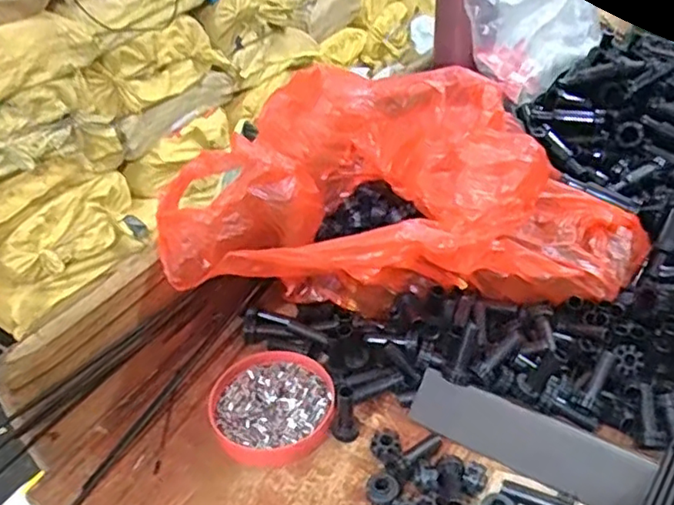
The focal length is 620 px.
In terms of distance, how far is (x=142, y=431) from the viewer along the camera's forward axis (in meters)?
0.413

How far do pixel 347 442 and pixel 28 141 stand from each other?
124.4cm

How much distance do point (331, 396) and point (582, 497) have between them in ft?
0.530

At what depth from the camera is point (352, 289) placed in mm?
456

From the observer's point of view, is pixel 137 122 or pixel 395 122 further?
pixel 137 122

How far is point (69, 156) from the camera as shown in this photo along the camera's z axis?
4.905ft

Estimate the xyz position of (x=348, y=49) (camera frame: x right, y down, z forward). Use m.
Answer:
(0.043, -0.738, 2.244)

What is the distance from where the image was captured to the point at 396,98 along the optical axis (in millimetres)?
452

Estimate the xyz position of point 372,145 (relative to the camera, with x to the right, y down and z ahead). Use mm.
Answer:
(26, -78, 452)

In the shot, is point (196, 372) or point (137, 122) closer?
point (196, 372)

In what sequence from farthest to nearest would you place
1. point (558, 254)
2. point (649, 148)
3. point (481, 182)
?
point (649, 148)
point (558, 254)
point (481, 182)

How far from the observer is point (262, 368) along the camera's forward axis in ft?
1.425

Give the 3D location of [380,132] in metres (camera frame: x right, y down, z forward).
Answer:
(0.032, -0.088, 0.452)

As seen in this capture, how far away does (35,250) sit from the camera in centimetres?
151.3

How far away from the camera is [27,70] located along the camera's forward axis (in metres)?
1.241

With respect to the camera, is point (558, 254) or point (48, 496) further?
point (558, 254)

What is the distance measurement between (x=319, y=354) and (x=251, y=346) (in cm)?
5.4

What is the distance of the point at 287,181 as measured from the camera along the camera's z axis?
0.446 m

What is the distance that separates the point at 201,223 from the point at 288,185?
0.239 ft

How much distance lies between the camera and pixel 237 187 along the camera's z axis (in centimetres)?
41.8

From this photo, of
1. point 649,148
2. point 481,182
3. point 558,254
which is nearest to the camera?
point 481,182

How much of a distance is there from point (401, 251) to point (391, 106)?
0.130 metres

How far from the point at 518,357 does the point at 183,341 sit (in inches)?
9.51
